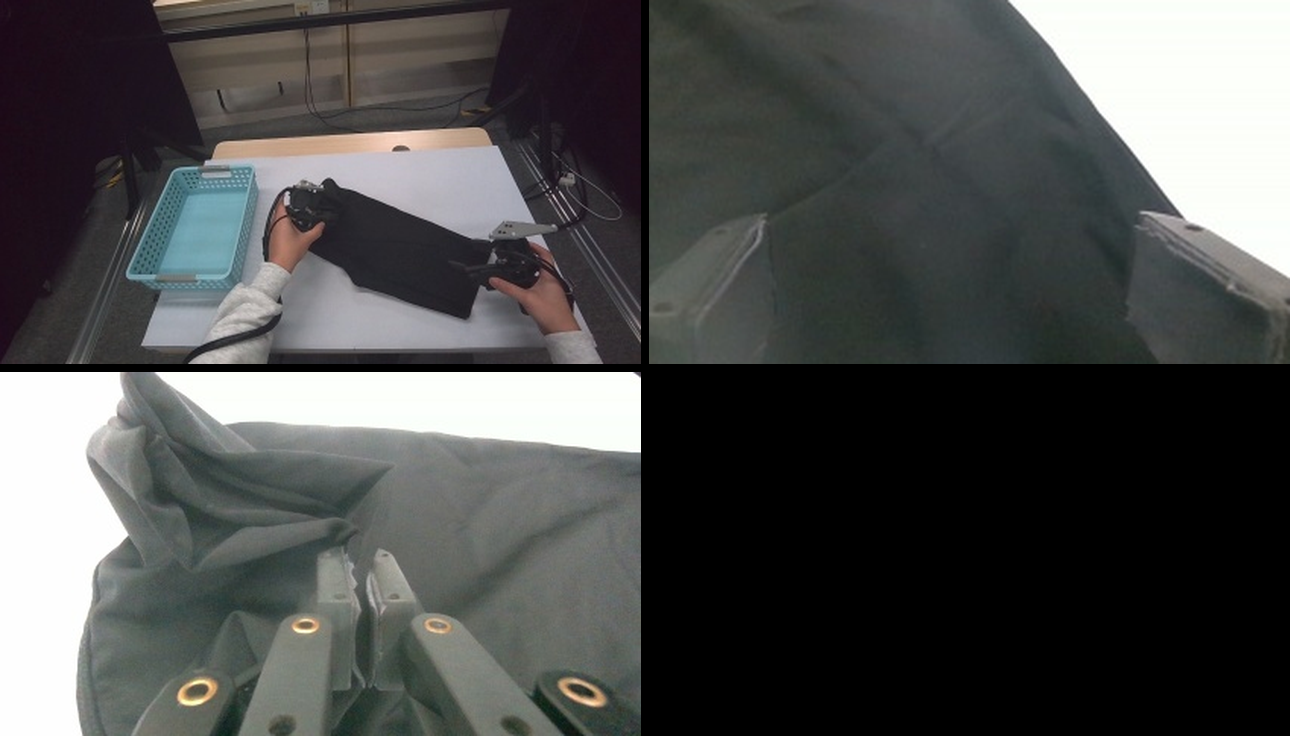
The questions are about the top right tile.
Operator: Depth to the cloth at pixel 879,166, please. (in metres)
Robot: 0.164m
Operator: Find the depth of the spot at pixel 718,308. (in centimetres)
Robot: 6.4cm
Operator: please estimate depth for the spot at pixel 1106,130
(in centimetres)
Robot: 16.7cm
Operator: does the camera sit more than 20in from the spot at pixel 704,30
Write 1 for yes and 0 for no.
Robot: 0
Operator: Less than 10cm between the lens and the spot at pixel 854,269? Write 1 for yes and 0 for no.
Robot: 0
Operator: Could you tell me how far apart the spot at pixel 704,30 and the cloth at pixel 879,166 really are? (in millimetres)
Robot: 112mm
